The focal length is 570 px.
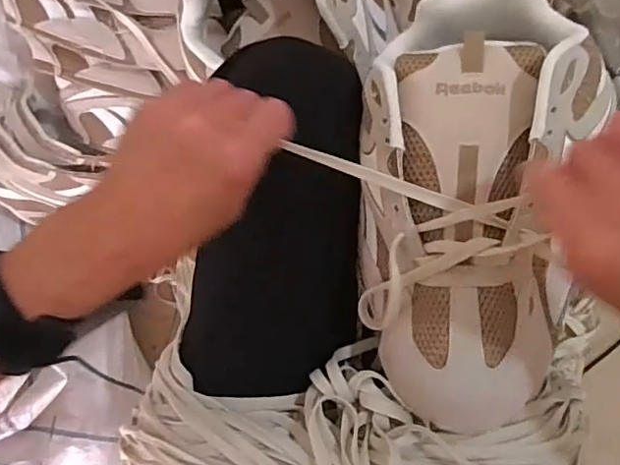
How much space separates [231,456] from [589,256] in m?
0.24

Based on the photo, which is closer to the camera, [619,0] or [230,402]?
[230,402]

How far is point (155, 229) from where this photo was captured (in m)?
0.26

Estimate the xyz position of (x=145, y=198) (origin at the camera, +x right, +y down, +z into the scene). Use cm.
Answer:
(-7.4, -1.5, 26.1)

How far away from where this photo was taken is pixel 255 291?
1.200ft

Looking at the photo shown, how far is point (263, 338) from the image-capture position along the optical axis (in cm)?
36.7

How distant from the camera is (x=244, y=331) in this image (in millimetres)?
368

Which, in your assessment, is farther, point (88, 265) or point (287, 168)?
point (287, 168)

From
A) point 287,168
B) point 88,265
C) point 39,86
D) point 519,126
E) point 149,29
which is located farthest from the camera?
point 39,86

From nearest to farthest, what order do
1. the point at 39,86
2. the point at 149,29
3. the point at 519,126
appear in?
the point at 519,126 < the point at 149,29 < the point at 39,86

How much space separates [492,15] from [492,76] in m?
0.05

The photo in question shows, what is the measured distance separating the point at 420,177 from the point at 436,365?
10.7cm

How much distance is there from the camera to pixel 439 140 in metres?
0.32

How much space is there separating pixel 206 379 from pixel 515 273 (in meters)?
0.21

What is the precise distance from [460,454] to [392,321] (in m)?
0.09

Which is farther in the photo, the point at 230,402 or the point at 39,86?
the point at 39,86

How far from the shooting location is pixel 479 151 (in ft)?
1.04

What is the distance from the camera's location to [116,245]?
0.853ft

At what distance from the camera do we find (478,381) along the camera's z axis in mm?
311

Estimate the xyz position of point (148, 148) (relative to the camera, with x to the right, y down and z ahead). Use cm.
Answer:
(-7.3, -3.7, 26.3)

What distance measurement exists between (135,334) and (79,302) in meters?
0.48

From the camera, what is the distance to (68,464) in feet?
2.12

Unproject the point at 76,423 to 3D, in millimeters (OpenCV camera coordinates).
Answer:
(-269, 220, 653)
